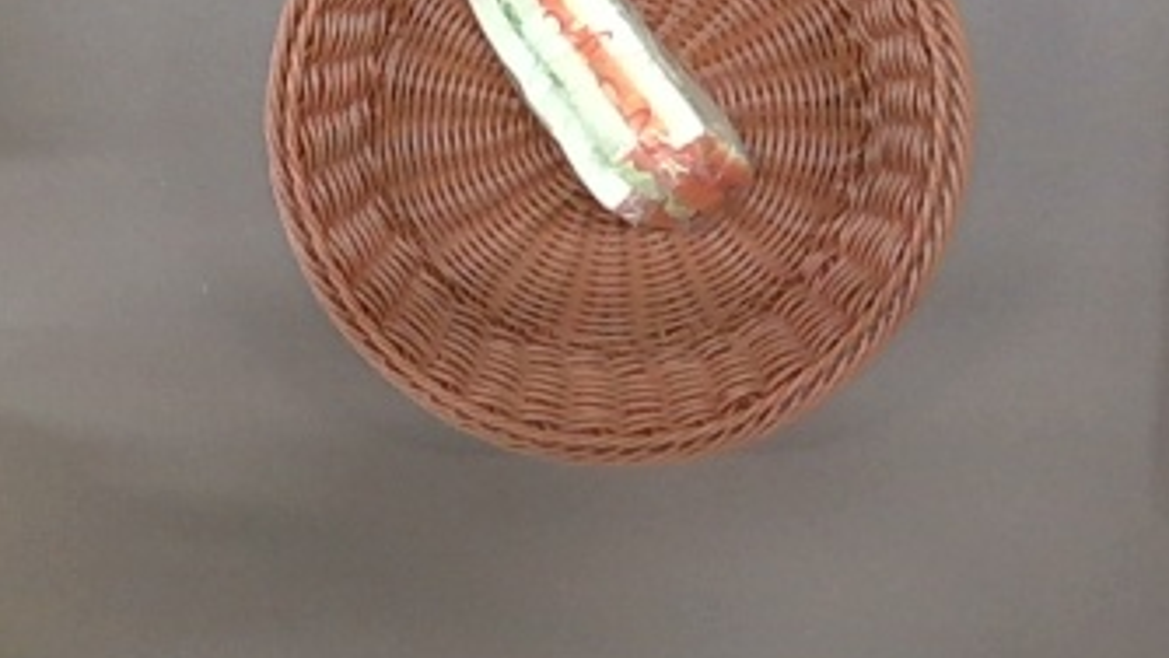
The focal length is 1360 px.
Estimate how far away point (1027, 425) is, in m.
0.641
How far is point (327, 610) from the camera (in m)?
0.676
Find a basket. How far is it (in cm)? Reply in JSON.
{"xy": [565, 330], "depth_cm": 62.7}
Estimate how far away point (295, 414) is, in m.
0.656
